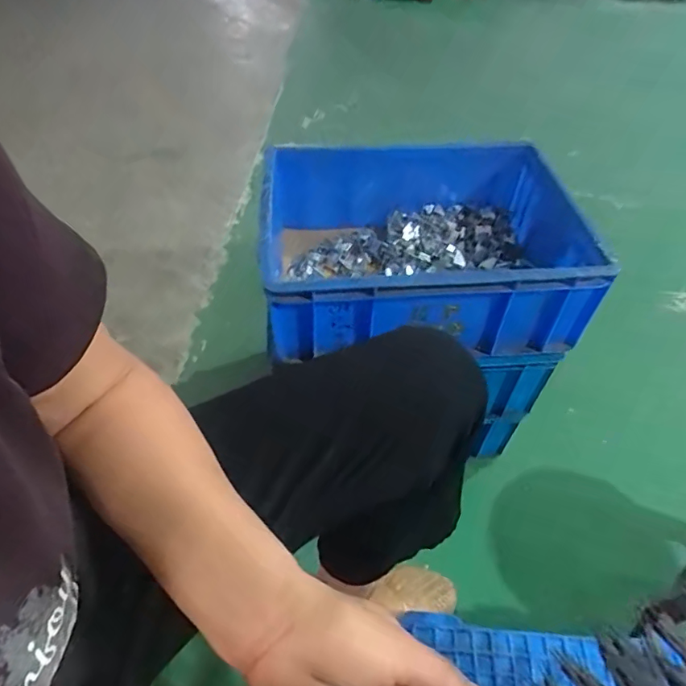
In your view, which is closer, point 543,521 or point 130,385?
point 130,385

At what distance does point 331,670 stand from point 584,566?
30.37 inches

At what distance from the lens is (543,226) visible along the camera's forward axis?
0.769 m

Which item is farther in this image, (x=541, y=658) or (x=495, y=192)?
(x=495, y=192)

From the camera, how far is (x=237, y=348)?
1128 millimetres

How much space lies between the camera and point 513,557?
872 millimetres

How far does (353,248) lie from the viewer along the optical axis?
31.56 inches

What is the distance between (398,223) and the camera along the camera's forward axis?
80.2 centimetres

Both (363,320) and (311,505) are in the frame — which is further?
(363,320)

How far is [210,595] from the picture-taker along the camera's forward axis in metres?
0.266

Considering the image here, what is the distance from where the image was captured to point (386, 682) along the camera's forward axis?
0.254m

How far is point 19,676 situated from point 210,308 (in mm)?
1011

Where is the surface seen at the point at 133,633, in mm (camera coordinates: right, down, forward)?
(-156, 215, 370)

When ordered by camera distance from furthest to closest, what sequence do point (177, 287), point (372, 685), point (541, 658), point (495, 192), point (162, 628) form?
point (177, 287) > point (495, 192) > point (541, 658) > point (162, 628) > point (372, 685)

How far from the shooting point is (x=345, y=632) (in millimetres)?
250

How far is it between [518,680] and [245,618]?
41.5 centimetres

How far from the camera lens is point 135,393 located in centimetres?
33.8

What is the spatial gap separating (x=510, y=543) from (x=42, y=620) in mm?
827

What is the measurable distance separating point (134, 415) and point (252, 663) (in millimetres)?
162

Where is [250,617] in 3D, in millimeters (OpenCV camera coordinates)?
(-47, 141, 256)

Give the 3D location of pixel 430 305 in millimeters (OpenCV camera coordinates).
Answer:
(103, -44, 587)

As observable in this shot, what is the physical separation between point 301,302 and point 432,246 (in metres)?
0.302

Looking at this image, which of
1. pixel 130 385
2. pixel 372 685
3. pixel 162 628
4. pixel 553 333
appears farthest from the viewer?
pixel 553 333
